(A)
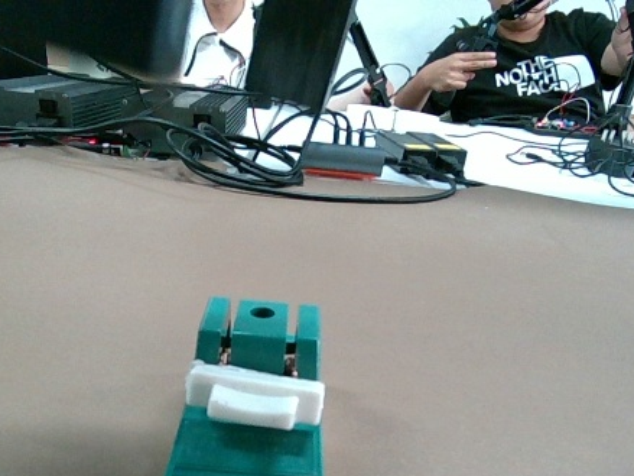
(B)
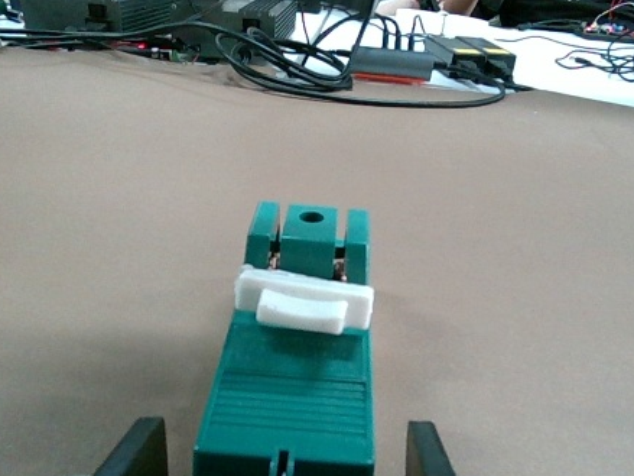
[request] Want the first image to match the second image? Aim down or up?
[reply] down
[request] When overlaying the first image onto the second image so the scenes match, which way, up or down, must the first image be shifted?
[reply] up
